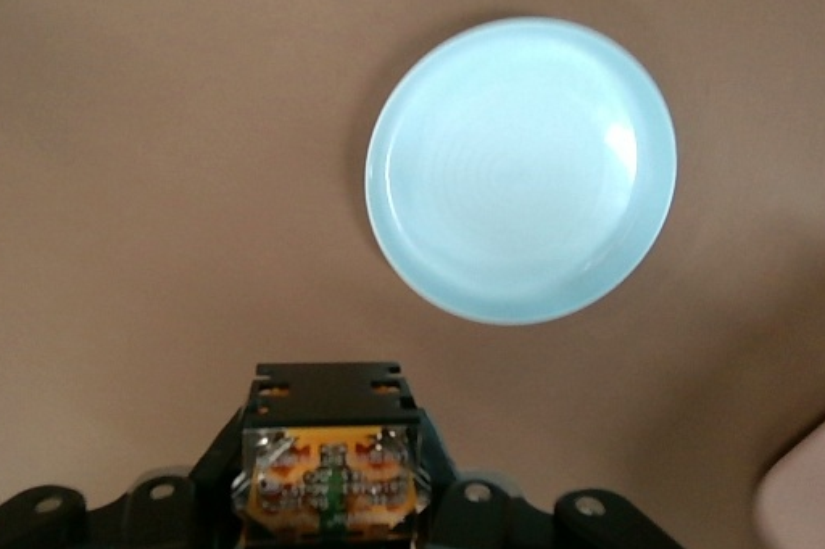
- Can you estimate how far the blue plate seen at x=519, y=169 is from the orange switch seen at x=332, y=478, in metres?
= 0.297
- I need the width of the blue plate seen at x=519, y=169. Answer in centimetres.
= 18.8
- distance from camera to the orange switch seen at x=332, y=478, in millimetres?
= 121
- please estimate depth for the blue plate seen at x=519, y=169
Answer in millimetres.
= 388
